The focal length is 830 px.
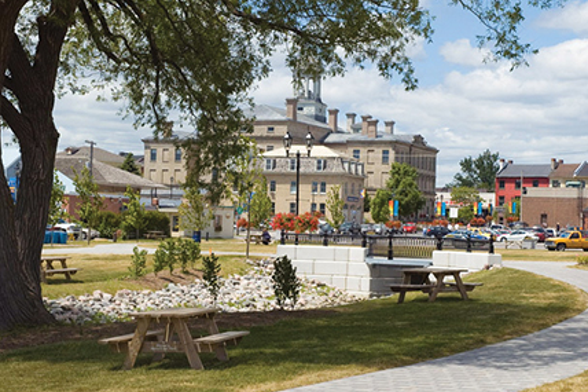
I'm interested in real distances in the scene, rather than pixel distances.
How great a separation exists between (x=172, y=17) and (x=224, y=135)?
10.5 ft

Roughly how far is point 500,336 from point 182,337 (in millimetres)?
5691

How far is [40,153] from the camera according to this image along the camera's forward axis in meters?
16.5

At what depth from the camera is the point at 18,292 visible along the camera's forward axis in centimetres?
1575

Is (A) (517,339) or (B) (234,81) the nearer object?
(A) (517,339)

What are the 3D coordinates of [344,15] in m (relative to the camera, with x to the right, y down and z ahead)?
(0.97, -3.48, 16.02)

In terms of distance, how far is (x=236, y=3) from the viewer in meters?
15.9

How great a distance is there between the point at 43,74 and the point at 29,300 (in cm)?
440

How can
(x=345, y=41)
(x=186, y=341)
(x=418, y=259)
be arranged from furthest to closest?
(x=418, y=259)
(x=345, y=41)
(x=186, y=341)

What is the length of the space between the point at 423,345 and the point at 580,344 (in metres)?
2.48

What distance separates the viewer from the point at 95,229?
5539 cm

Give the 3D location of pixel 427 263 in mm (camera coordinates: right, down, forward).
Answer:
(5403, 2716, 33525)

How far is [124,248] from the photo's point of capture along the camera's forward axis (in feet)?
144

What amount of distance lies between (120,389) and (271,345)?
368 cm

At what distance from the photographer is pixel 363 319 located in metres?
16.9

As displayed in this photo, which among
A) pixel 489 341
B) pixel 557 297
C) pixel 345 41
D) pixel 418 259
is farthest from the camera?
pixel 418 259

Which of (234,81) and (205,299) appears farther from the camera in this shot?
(205,299)

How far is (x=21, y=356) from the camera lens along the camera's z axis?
12766mm

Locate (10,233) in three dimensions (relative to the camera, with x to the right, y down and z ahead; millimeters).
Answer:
(-5219, 679, 15668)

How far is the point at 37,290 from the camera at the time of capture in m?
16.2

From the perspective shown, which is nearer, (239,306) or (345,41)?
(345,41)

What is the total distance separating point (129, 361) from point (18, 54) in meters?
7.82

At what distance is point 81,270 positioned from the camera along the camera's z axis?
29835 millimetres
